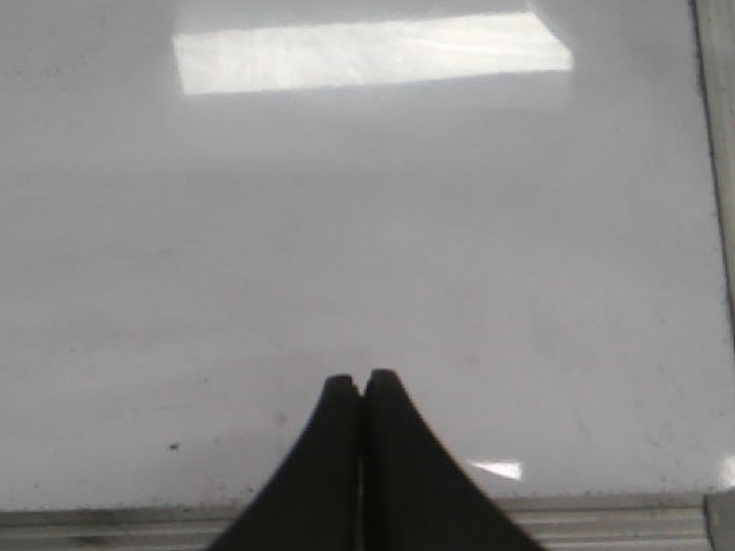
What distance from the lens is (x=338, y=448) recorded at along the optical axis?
8.9cm

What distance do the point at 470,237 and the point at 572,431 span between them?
5.0 centimetres

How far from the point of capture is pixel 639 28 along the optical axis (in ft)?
0.566

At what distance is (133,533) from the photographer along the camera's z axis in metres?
0.148

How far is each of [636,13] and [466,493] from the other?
5.63 inches

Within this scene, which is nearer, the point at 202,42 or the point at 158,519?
the point at 158,519

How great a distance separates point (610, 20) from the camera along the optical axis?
17.3cm

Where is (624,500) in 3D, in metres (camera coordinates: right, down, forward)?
(0.055, 0.048, 0.150)

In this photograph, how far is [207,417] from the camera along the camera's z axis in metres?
0.159

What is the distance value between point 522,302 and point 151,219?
92 millimetres

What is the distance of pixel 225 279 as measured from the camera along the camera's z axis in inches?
6.50

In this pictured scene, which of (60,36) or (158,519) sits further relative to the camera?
(60,36)

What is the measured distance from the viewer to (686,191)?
6.51 inches

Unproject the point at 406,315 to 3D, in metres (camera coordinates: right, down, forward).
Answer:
(0.009, 0.010, 0.164)

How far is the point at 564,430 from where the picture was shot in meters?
0.156

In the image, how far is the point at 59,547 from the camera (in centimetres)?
14.7

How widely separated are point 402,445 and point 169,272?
0.094 m

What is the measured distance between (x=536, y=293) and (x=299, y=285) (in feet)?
0.188

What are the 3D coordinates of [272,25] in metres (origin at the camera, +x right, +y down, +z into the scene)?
(-0.024, -0.064, 0.172)

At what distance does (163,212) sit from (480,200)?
78 mm
